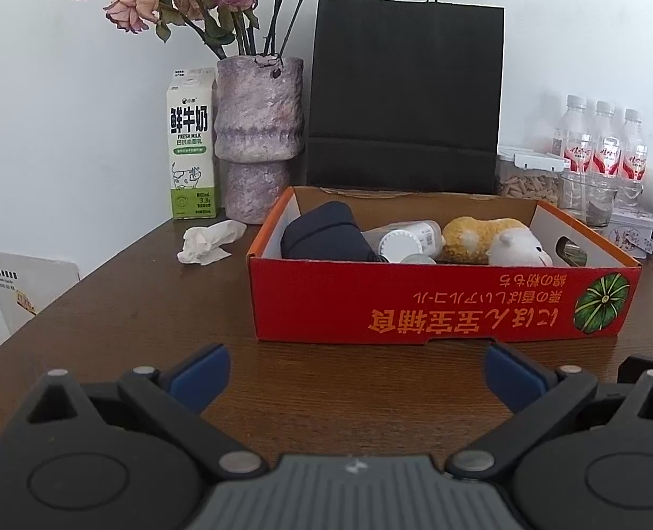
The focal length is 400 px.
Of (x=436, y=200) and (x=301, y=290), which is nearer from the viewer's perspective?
(x=301, y=290)

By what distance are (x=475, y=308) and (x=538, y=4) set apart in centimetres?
54.9

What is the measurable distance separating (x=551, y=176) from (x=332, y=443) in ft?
1.539

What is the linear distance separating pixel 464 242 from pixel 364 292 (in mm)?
186

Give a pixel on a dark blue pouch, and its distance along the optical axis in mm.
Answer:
[322, 232], 335 mm

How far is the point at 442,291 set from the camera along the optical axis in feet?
0.906

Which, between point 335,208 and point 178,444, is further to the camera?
point 335,208

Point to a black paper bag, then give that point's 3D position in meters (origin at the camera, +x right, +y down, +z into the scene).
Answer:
(405,99), at (0.101, -0.216, 0.481)

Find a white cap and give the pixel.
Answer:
(405,240)

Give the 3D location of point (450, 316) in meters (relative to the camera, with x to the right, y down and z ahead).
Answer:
(0.092, 0.039, 0.286)

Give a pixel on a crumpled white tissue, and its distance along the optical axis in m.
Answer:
(210,240), 0.462 m

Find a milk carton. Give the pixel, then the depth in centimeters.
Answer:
[192, 147], 56.0 centimeters

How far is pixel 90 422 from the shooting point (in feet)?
0.219

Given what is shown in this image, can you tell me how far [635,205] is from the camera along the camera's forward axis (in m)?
0.527

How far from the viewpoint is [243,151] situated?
20.39 inches

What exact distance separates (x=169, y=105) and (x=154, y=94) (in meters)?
0.148

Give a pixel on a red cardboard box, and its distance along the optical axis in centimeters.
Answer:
[415,307], 28.3 centimeters

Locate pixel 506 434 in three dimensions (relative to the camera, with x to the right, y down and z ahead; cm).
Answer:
(3.4, 3.3, 6.7)

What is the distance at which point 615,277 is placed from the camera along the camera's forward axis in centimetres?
26.6

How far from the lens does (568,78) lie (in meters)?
0.518

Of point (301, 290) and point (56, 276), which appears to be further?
point (56, 276)

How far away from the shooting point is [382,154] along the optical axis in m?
0.512

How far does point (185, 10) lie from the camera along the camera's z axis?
0.480 meters
